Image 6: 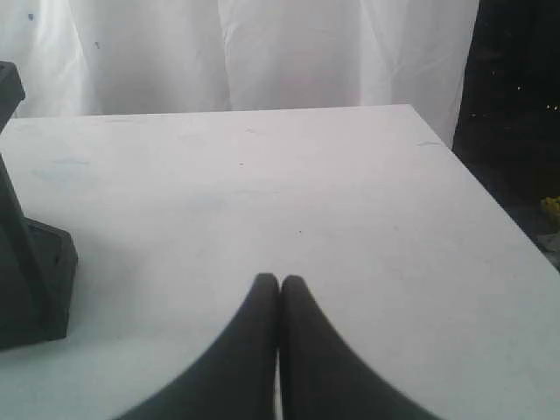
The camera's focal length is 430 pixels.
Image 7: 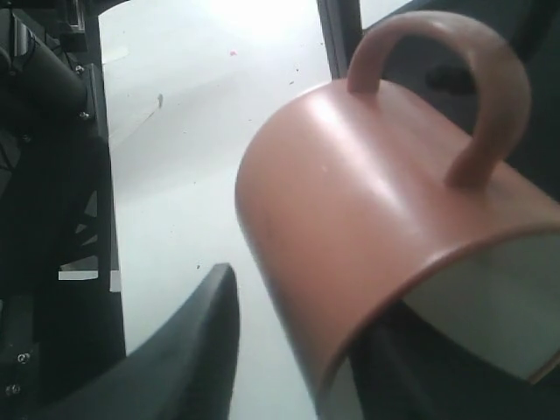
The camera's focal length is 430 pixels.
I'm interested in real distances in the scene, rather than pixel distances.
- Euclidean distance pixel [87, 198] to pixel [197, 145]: 13.4 cm
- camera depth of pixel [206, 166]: 45.3 cm
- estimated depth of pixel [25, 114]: 45.3 cm
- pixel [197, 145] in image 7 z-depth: 46.9 cm
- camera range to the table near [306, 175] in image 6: 53.1 cm
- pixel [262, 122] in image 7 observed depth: 46.6 cm
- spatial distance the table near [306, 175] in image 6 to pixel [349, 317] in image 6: 21.5 cm
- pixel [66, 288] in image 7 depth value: 43.5 cm
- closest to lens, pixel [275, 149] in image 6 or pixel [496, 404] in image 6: pixel [496, 404] in image 6
